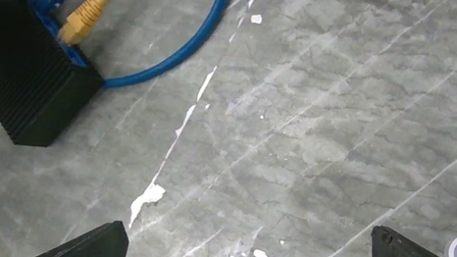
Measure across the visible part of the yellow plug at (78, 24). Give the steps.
Real span ≈ 3.2 cm
Endpoints: (67, 43), (94, 0)
Span in the image = √((94 − 67)² + (43 − 0)²) = 51 px
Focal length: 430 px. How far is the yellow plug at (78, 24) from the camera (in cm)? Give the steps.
Distance from the camera = focal length × real span ÷ span in the image = 430 × 3.2 ÷ 51 = 27.0 cm
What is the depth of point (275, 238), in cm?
25.1
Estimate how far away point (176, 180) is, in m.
0.270
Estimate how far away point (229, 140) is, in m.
0.261
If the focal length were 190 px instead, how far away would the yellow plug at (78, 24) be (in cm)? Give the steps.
Distance from the camera = focal length × real span ÷ span in the image = 190 × 3.2 ÷ 51 = 11.9 cm
